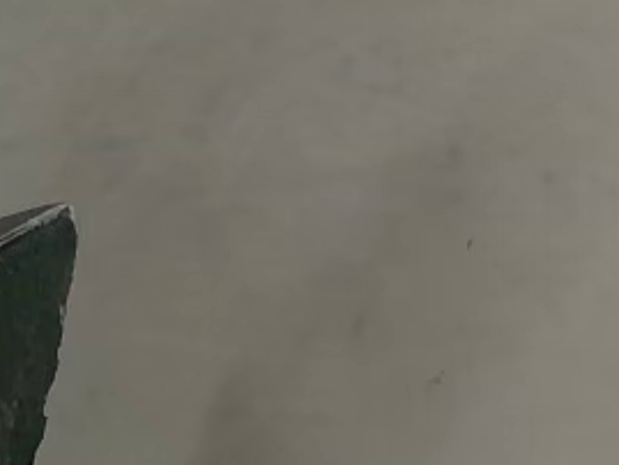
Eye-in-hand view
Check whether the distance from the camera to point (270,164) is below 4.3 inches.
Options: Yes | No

No

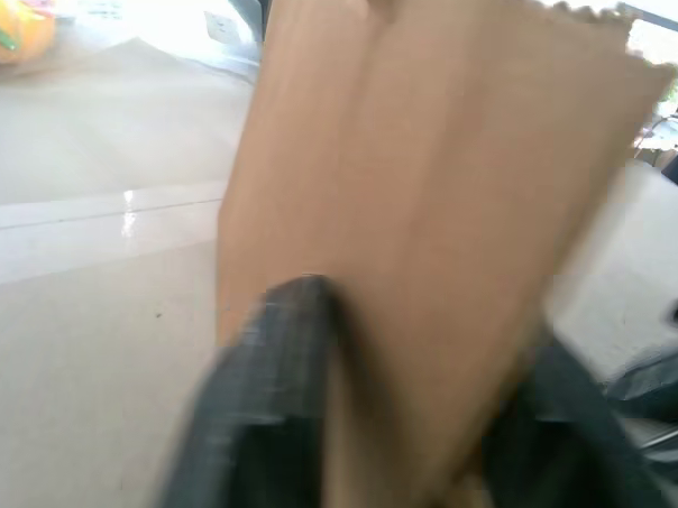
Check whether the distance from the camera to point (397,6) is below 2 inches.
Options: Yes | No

No

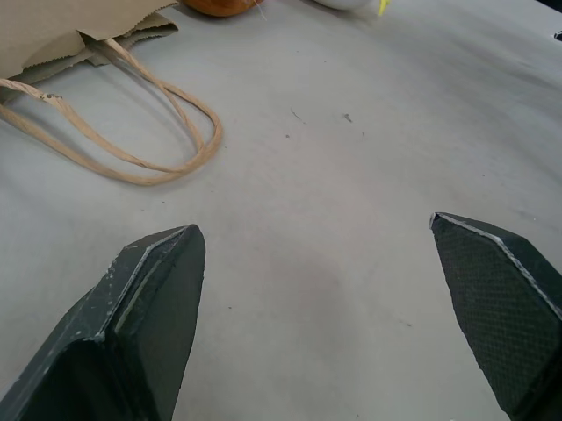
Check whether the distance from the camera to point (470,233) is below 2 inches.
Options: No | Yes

No

